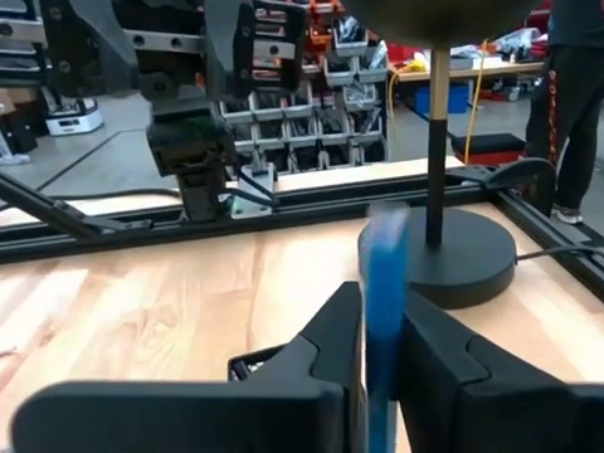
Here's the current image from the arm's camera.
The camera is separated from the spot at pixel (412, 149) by 108.7 in.
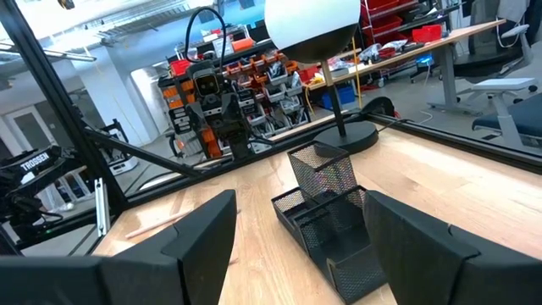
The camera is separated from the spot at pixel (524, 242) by 10.5 in.
